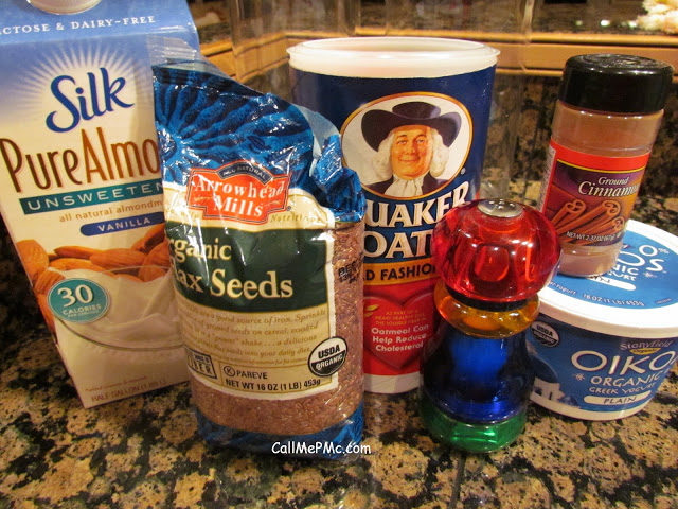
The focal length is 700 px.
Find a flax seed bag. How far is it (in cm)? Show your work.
Pixel: (262, 261)
Edge pixels: (208, 64), (303, 452)
Apparent size = sqrt((303 - 208)^2 + (452 - 64)^2) = 399 px
Physical size ≈ 19.0 cm
Distance = focal length * physical size / apparent size = 700 * 19.0 / 399 = 33.3 cm
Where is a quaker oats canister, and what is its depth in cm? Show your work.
Pixel: (399, 168)
Edge pixels: (399, 37), (403, 390)
Apparent size = sqrt((403 - 399)^2 + (390 - 37)^2) = 353 px
Physical size ≈ 17.5 cm
Distance = focal length * physical size / apparent size = 700 * 17.5 / 353 = 34.7 cm
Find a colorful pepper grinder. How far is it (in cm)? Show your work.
Pixel: (484, 320)
Edge pixels: (465, 450), (501, 199)
Apparent size = sqrt((501 - 465)^2 + (450 - 199)^2) = 254 px
Physical size ≈ 12.4 cm
Distance = focal length * physical size / apparent size = 700 * 12.4 / 254 = 34.2 cm
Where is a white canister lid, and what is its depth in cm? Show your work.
Pixel: (391, 56)
Edge pixels: (289, 56), (497, 54)
Apparent size = sqrt((497 - 289)^2 + (56 - 54)^2) = 208 px
Physical size ≈ 9.9 cm
Distance = focal length * physical size / apparent size = 700 * 9.9 / 208 = 33.3 cm
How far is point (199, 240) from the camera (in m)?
0.323
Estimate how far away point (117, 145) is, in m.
0.350
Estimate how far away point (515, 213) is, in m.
0.330
